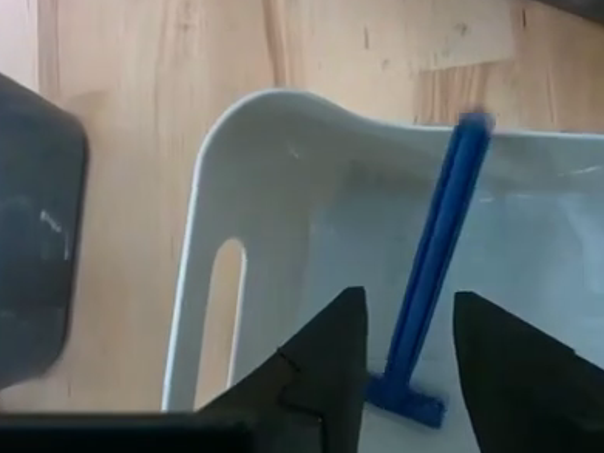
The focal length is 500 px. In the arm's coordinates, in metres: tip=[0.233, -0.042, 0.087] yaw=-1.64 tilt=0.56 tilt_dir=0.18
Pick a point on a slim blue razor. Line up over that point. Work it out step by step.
Slim blue razor: pixel (430, 288)
Going straight down, the gripper lands at: (421, 313)
Error right in the image ≈ 0.003 m
Error up in the image ≈ 0.008 m
Image right, in the arm's axes = (cos(yaw), sin(yaw)) = (cos(-1.64), sin(-1.64)) = (-0.069, -0.998)
Image up, in the arm's axes = (-sin(yaw), cos(yaw)) = (0.998, -0.069)
Move = error right * image right + error up * image up = 0.003 * (-0.069, -0.998) + 0.008 * (0.998, -0.069) = (0.008, -0.004) m
Goal = tip + move = (0.233, -0.042) + (0.008, -0.004) = (0.241, -0.046) m
Distance to move = sqrt(0.008^2 + (-0.004)^2) = 0.009 m
Lined up to begin with (within 0.02 m)? 0.009 < 0.02, so yes
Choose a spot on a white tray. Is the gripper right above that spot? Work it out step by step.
White tray: pixel (198, 296)
Going straight down, the gripper lands at: (421, 313)
Error right in the image ≈ -0.054 m
Error up in the image ≈ 0.004 m
Image right, in the arm's axes = (cos(yaw), sin(yaw)) = (cos(-1.64), sin(-1.64)) = (-0.069, -0.998)
Image up, in the arm's axes = (-sin(yaw), cos(yaw)) = (0.998, -0.069)
Move = error right * image right + error up * image up = -0.054 * (-0.069, -0.998) + 0.004 * (0.998, -0.069) = (0.008, 0.054) m
Goal = tip + move = (0.233, -0.042) + (0.008, 0.054) = (0.241, 0.012) m
Distance to move = sqrt(0.008^2 + 0.054^2) = 0.055 m
Lined up (within 0.02 m)? 0.055 >= 0.02, so no
